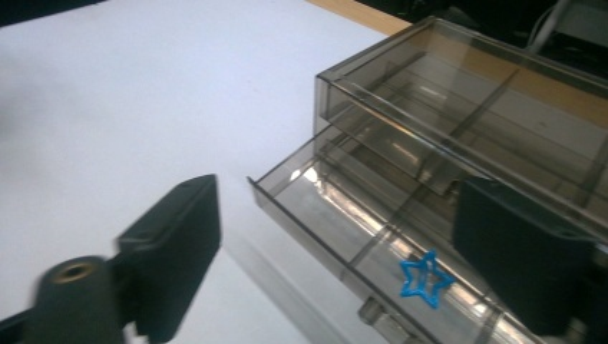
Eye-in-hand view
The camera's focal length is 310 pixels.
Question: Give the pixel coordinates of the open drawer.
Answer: (344, 230)

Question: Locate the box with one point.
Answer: (486, 122)

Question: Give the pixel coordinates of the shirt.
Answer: Can't see any shirt

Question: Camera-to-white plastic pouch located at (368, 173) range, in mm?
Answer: No white plastic pouch in view

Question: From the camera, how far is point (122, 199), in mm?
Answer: 255 mm

